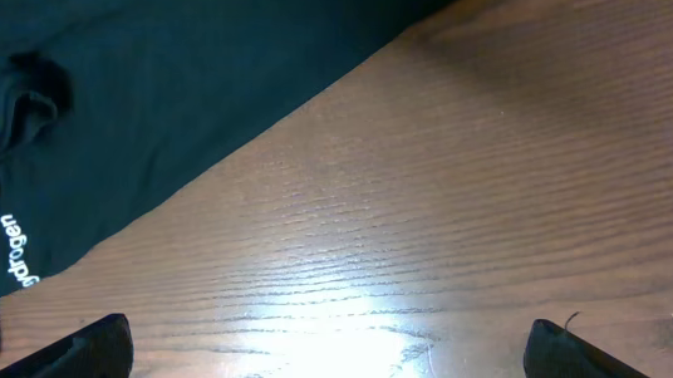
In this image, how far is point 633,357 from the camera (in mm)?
232

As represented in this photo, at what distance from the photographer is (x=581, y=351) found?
7.6 cm

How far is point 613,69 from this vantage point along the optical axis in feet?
0.75

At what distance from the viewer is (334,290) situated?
259 millimetres

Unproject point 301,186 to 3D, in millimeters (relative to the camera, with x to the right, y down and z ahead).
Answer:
(-22, -1, 260)

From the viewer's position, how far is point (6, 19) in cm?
28.0

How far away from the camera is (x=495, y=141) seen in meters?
0.24

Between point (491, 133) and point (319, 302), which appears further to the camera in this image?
point (319, 302)

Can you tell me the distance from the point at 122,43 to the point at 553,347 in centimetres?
29.9

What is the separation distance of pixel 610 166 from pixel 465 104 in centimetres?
8.7

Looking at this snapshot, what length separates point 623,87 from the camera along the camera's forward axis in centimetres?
22.7

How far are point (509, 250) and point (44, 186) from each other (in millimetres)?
318

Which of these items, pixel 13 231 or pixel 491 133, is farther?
pixel 13 231

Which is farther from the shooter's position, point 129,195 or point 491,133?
point 129,195

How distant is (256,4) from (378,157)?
0.400ft

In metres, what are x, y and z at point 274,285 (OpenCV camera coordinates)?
(-0.041, 0.064, 0.266)

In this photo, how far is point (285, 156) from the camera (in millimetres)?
260

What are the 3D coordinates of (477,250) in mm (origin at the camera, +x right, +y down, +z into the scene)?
(84, 37, 244)

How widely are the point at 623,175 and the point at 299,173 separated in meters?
0.19

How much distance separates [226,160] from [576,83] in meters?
0.21

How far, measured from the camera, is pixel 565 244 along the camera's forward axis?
236mm
